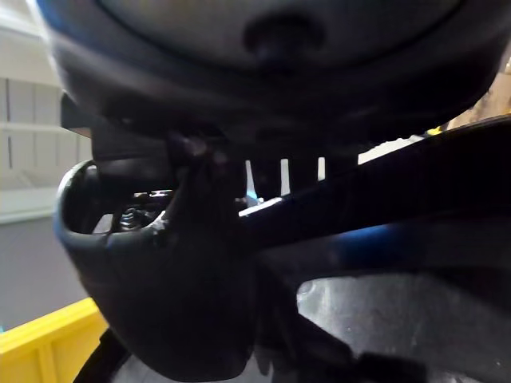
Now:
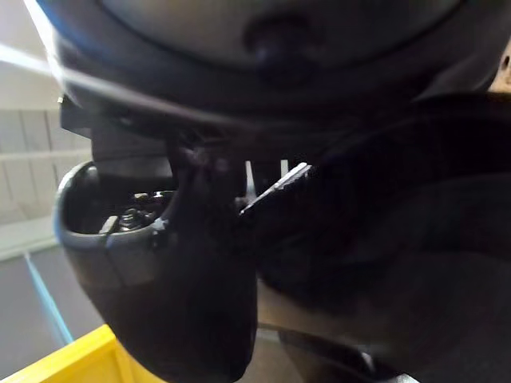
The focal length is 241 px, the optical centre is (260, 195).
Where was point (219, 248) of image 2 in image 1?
on the gripper
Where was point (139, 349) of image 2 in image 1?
on the gripper
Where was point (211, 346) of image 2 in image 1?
on the gripper
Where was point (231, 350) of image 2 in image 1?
on the gripper
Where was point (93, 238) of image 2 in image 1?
on the gripper
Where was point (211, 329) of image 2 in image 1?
on the gripper
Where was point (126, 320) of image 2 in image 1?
on the gripper
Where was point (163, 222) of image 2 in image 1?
on the gripper
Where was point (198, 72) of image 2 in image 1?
on the gripper
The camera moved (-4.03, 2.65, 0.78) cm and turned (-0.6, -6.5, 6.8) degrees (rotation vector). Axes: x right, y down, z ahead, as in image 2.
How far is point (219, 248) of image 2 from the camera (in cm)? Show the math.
Match in image 1: it moves with the camera, so can't triangulate
Depth by eye ≈ 5.0 cm
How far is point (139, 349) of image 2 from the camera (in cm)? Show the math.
Match in image 1: it moves with the camera, so can't triangulate
Depth by eye ≈ 5.2 cm
